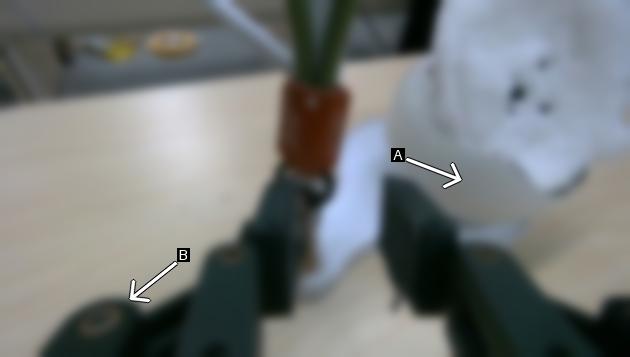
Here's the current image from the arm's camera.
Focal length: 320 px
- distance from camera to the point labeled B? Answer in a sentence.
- The range from the camera to the point labeled B is 7.4 inches.
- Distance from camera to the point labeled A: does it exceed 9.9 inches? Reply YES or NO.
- NO
